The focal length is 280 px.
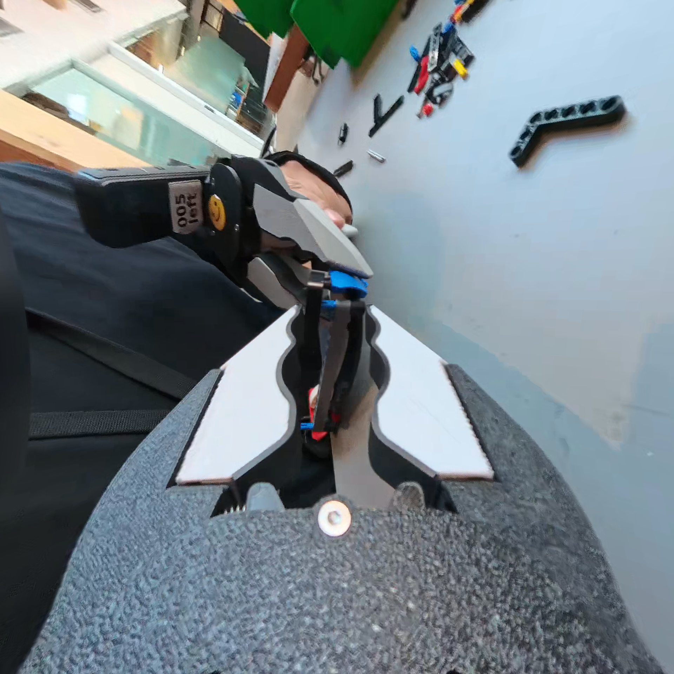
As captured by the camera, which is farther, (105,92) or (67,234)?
(105,92)

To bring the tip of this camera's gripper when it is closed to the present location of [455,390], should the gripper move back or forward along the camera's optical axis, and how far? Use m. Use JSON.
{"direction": "back", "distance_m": 0.067}

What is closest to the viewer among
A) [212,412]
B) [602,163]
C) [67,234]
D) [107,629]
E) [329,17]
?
[107,629]

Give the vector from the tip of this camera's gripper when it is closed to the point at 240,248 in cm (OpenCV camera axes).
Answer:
(-7.3, -5.4, 6.4)

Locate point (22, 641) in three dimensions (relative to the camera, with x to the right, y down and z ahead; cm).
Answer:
(-14.9, 14.5, 13.4)

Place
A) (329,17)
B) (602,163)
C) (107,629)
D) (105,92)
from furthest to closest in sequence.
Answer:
(105,92), (329,17), (602,163), (107,629)

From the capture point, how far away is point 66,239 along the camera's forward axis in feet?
0.860

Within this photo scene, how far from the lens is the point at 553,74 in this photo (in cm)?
15.0

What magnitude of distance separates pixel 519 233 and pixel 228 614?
17.4 centimetres

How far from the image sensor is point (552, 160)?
5.42 inches

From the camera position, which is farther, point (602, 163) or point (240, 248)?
point (240, 248)

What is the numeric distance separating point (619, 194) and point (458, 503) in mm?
137

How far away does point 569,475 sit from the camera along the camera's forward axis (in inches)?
4.03

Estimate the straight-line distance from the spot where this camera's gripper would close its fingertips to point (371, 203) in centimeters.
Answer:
16.5

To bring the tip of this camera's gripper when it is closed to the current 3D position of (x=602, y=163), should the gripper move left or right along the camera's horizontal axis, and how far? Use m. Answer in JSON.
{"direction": "right", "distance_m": 0.113}

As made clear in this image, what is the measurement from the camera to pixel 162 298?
0.877 feet

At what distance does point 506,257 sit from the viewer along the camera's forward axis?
0.144 meters

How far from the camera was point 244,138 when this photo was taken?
4.423 m

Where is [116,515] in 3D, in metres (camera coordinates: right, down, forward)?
(-0.043, 0.035, 0.055)

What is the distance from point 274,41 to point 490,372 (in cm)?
100.9

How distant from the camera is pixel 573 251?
120 mm

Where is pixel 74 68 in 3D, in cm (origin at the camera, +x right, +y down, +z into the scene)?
(-294.5, -300.4, 317.0)

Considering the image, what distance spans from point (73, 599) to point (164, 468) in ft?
0.074

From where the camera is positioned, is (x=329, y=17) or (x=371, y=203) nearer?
(x=371, y=203)

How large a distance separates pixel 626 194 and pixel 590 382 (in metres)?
0.075

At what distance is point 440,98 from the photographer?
8.69 inches

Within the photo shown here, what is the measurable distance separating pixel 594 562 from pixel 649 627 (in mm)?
67
